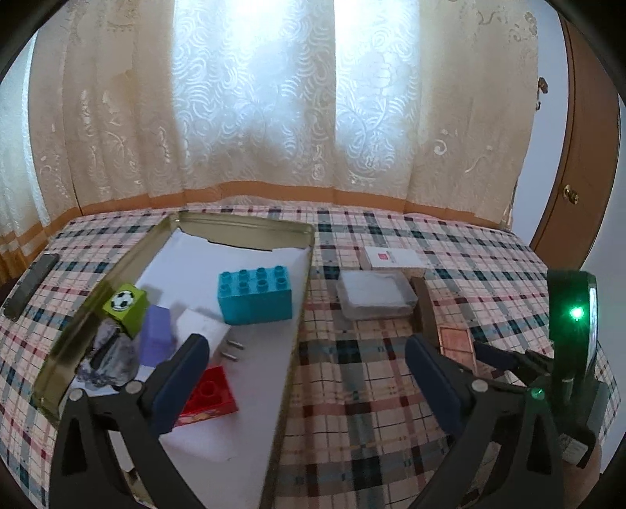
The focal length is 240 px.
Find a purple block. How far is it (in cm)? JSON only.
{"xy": [156, 332], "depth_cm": 14.9}
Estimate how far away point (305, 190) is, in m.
0.423
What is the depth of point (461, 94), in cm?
27.7
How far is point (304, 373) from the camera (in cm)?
18.5
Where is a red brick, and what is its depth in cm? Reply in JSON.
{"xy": [207, 395], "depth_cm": 14.0}
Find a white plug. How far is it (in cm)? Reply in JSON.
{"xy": [201, 325], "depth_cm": 18.2}
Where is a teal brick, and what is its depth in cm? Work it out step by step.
Position in the image: (256, 296)
Opposite edges: (217, 300), (291, 292)
Size in the image = √((291 − 217)² + (300 − 292)²) = 74 px
Actual size ≈ 6.3 cm
Distance from the camera = focal length × actual size ÷ size in the image = 240 × 6.3 ÷ 74 = 20.4 cm
